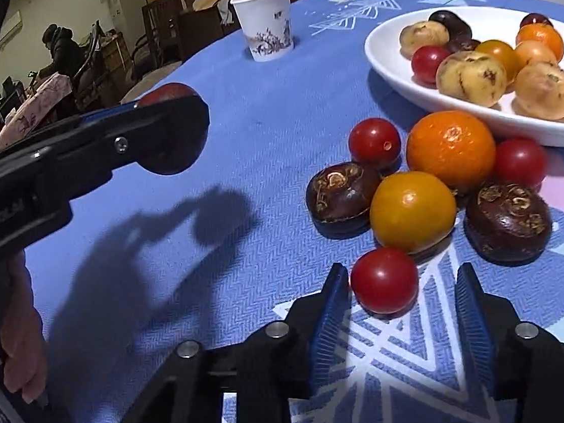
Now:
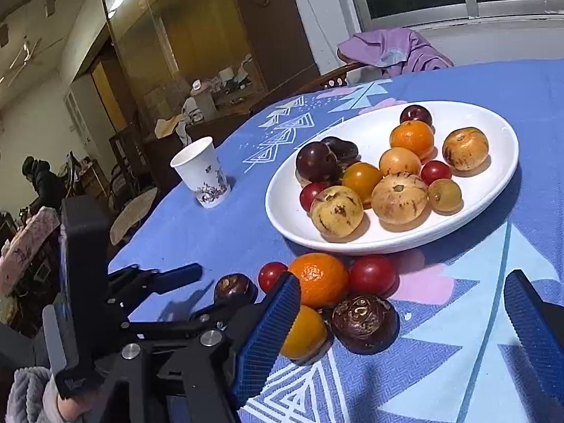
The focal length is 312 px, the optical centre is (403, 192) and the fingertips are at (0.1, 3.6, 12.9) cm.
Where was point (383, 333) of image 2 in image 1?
[541, 239]
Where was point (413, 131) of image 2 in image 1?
[548, 34]
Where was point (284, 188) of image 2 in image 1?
[384, 48]
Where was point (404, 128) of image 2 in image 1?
[537, 29]
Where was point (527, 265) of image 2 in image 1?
out of view
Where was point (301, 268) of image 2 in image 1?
[437, 127]
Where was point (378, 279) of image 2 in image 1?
[529, 170]
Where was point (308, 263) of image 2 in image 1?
[450, 122]
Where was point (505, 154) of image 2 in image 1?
out of view
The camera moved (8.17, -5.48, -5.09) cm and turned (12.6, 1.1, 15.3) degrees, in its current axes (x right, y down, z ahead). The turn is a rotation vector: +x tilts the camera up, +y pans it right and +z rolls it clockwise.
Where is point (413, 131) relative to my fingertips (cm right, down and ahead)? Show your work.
Match in image 1: (548, 34)
Lens distortion: too large to triangulate
Depth ≈ 31.5 cm
Right of the camera ≈ 0.9 cm
Down from the camera ≈ -6.3 cm
Offset = (right, down, depth) - fingertips = (0.9, -6.3, 31.5) - (0.1, 3.6, 12.9) = (0.8, -9.9, 18.6) cm
Between the fingers? no
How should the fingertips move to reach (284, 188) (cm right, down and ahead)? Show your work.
Match in image 1: (384, 48)
Lens distortion: noticeable, but triangulation still works here
Corrected for the turn = (384, 48) rotated by (-12.6, -1.1, -15.3) degrees = (353, 134)
Parallax in x = 353 - 284 = 69 px
Pixels from centre = 353 - 403 = -50 px
Depth = (focal length × move right - pixels from centre × move ahead) / parallax = (312 × 8.17 - (-50) × (-5.09)) / 69 = (2549.04 - 254.5) / 69 = 2294.54 / 69 = 33.3 cm
Right of the camera ≈ -13.4 cm
Down from the camera ≈ -0.5 cm
Offset = (right, down, depth) - fingertips = (-13.4, -0.5, 33.3) - (0.1, 3.6, 12.9) = (-13.5, -4.1, 20.4) cm
Between the fingers? no
